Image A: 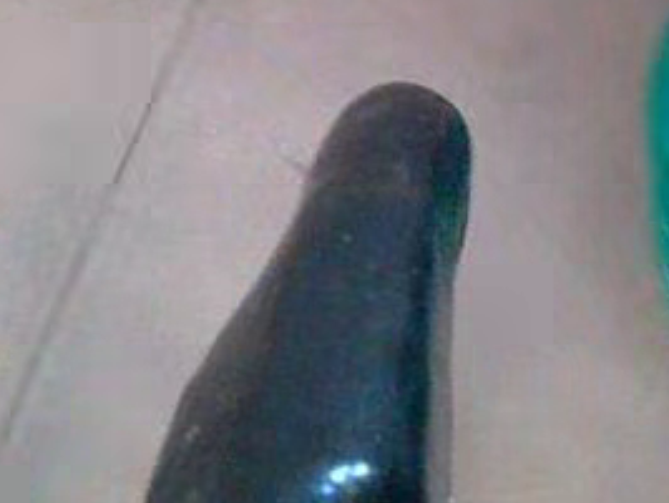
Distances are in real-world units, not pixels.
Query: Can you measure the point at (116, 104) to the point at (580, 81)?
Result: Approx. 12.9 in.
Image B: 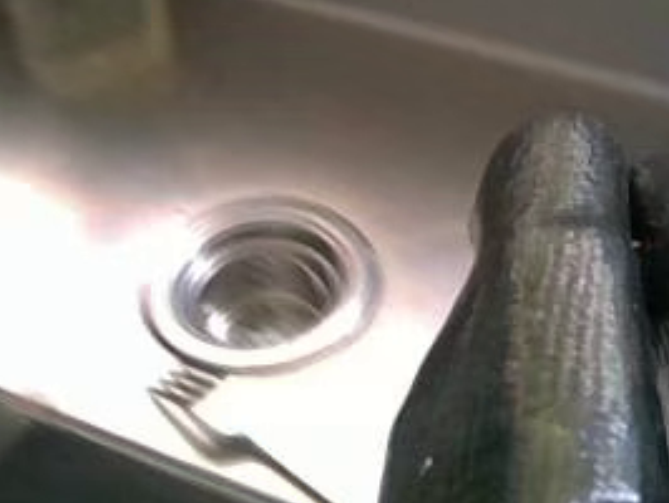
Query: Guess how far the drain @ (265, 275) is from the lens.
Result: Approx. 19.5 in.
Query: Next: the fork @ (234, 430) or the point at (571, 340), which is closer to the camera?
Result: The point at (571, 340).
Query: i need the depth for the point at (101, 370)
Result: Approx. 18.0 in.
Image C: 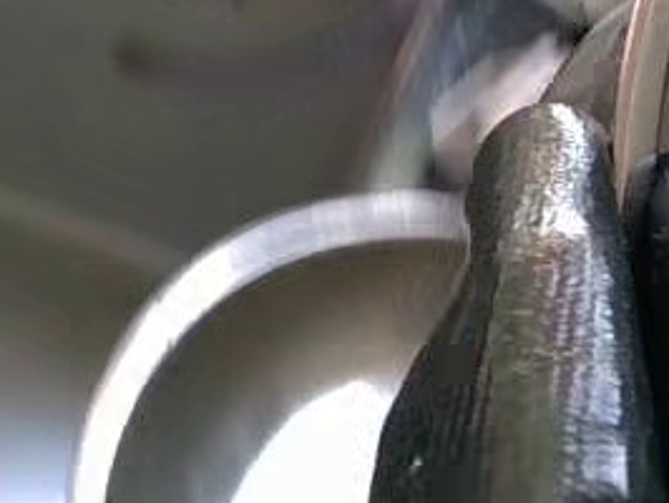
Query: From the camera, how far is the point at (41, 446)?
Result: Approx. 20.1 in.
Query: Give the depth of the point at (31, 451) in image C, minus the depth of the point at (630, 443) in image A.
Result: -5.6 in.
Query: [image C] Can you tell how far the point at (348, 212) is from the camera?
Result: Approx. 8.0 in.
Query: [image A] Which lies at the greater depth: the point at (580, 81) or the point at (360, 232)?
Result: The point at (580, 81).
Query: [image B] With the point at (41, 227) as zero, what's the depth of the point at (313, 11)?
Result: Approx. 4.3 in.
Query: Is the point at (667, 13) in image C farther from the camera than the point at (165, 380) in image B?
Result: No.
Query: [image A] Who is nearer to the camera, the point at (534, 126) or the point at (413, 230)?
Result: The point at (413, 230).
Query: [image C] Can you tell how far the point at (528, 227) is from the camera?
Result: Approx. 2.8 in.
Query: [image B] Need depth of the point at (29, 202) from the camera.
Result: Approx. 20.8 in.
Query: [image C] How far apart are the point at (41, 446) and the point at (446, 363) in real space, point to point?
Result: Approx. 18.7 in.
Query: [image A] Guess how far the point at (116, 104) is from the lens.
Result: Approx. 28.7 in.
